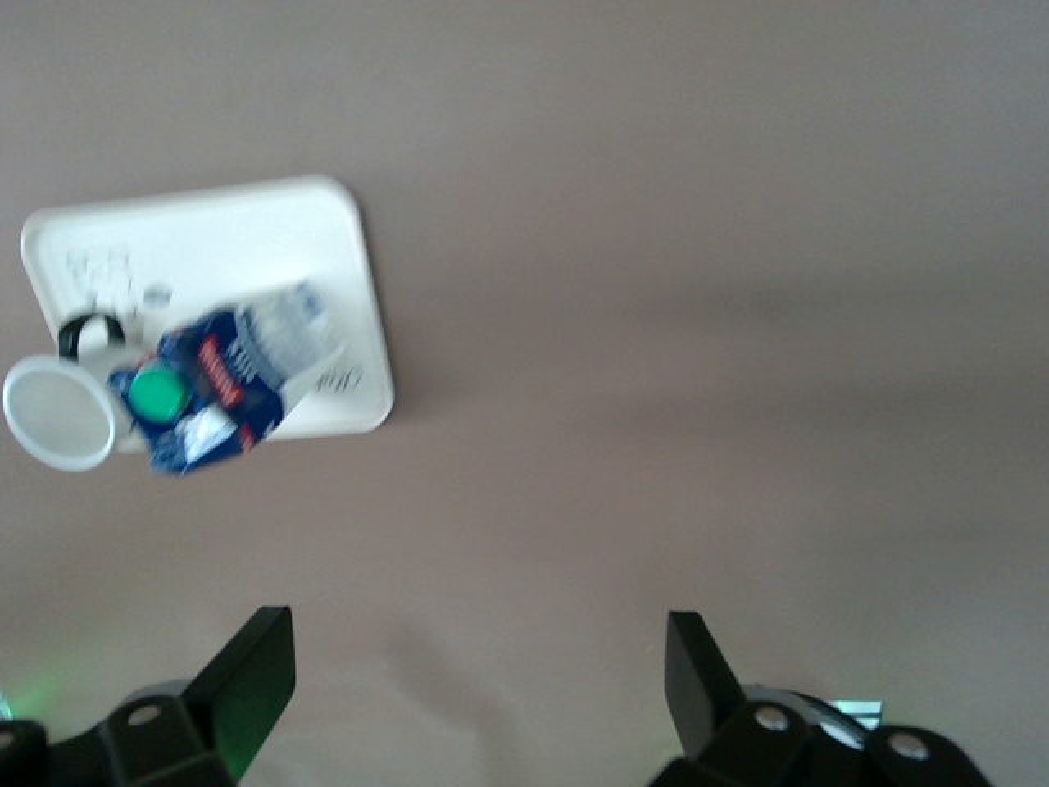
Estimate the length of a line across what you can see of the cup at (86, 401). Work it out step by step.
True size ≈ 8.9 cm
Edges: (44, 354), (119, 438)
Size in the image = √((119 - 44)² + (438 - 354)²) = 113 px
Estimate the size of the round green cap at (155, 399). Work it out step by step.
True size ≈ 3.4 cm
Edges: (146, 419), (170, 371)
Size in the image = √((170 - 146)² + (419 - 371)²) = 54 px
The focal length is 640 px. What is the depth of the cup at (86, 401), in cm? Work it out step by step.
Distance from the camera = focal length × true size / size in the image = 640 × 8.9 / 113 = 50.4 cm
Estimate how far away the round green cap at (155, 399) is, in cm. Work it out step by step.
Distance from the camera = focal length × true size / size in the image = 640 × 3.4 / 54 = 40.3 cm
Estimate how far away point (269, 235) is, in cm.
53.6
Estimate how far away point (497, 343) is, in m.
0.553
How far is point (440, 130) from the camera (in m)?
0.494
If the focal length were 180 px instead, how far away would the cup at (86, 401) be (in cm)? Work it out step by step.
Distance from the camera = focal length × true size / size in the image = 180 × 8.9 / 113 = 14.2 cm
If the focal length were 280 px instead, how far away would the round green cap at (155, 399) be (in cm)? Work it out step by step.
Distance from the camera = focal length × true size / size in the image = 280 × 3.4 / 54 = 17.6 cm
